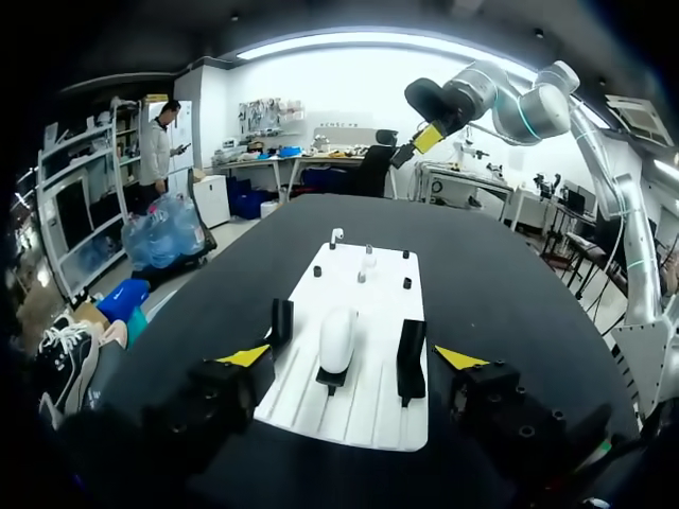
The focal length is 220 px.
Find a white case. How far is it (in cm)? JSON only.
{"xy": [337, 337], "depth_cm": 15.8}
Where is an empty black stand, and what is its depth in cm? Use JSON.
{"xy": [411, 362], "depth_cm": 16.7}
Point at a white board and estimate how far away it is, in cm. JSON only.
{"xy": [375, 408], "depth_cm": 15.2}
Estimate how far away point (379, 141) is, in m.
1.843
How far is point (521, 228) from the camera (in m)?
2.933
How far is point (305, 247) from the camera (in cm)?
38.6
